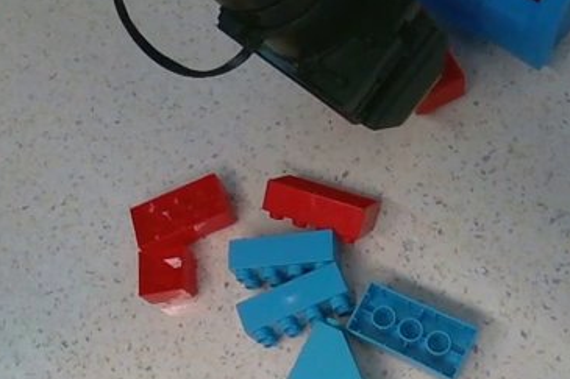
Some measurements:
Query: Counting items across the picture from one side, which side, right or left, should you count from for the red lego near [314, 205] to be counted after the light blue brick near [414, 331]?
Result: Right.
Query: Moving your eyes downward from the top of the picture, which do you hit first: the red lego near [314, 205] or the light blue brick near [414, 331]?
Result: The red lego.
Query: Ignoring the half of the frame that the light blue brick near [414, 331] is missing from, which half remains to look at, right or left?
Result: Right.
